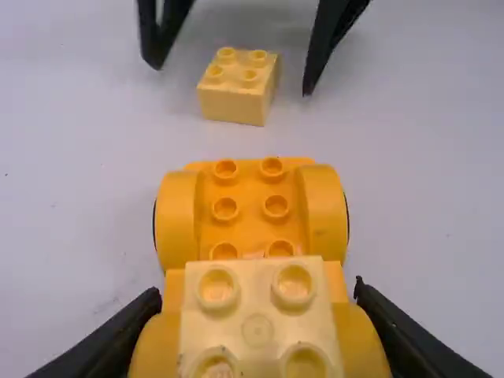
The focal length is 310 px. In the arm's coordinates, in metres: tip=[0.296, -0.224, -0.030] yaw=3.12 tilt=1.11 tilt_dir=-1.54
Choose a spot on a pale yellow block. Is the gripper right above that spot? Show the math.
Pale yellow block: at (259, 316)
Where the gripper would land: (260, 303)
Error right in the picture: about 0.003 m
Error up in the picture: about -0.012 m
Picture right, in the arm's axes = (cos(yaw), sin(yaw)) = (cos(3.12), sin(3.12)) = (-1.000, 0.022)
Picture up, in the arm's axes = (-sin(yaw), cos(yaw)) = (-0.022, -1.000)
Move = error right * picture right + error up * picture up = 0.003 * (-1.000, 0.022) + (-0.012) * (-0.022, -1.000) = (-0.003, 0.012) m
New position = tip + move = (0.296, -0.224) + (-0.003, 0.012) = (0.293, -0.212) m
Length of the move = sqrt((-0.003)^2 + 0.012^2) = 0.012 m
Lined up (within 0.02 m)? 0.012 < 0.02, so yes
